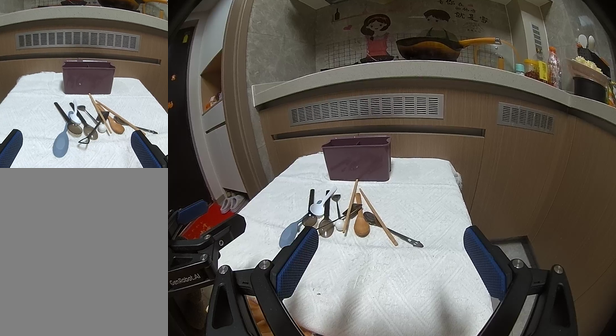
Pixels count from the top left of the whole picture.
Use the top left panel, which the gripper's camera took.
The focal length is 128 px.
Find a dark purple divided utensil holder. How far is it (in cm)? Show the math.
Location: (88, 80)
Endpoints: (62, 77), (113, 78)
Size in pixels = √((113 - 62)² + (78 - 77)²) = 51 px
Actual size ≈ 18.0 cm
Distance = focal length · actual size / size in pixels = 128 · 18.0 / 51 = 45.2 cm
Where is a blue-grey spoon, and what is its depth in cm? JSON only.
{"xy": [61, 143], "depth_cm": 26.3}
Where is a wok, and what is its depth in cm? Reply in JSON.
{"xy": [117, 0], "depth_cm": 58.6}
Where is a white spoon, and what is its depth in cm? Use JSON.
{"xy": [75, 115], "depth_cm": 36.0}
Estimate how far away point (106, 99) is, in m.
0.45
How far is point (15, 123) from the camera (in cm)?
32.9
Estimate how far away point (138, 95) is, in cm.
46.5
